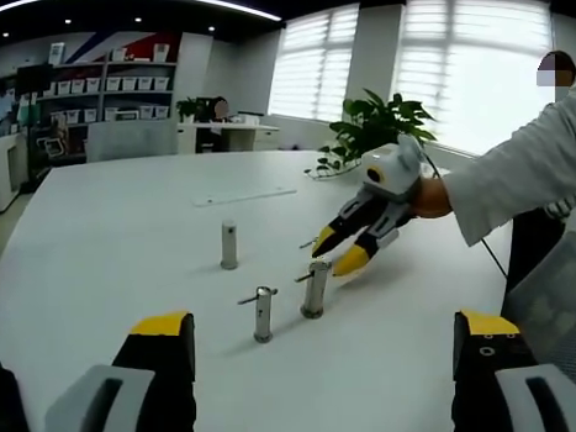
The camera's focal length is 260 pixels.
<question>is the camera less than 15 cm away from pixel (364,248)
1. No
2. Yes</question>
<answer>1.</answer>
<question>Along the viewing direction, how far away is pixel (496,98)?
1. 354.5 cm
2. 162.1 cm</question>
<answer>2.</answer>
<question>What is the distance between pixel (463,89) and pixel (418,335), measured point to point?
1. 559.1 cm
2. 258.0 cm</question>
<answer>2.</answer>
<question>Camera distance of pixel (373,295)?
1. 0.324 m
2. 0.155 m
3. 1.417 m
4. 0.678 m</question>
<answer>1.</answer>
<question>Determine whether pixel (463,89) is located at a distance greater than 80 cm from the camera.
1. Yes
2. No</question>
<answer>1.</answer>
